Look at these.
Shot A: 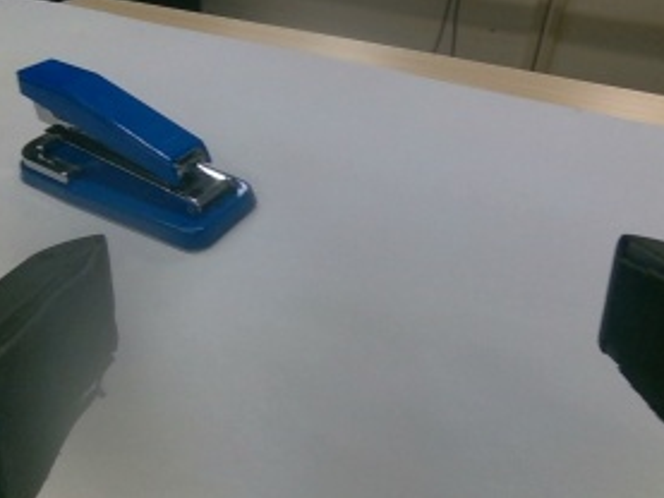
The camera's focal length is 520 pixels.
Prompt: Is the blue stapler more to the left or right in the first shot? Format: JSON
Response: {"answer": "left"}

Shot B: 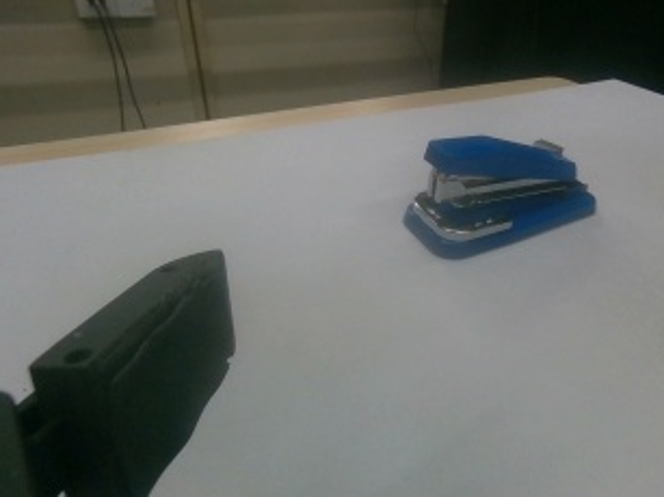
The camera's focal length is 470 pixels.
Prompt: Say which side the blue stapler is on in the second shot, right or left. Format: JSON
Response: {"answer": "right"}

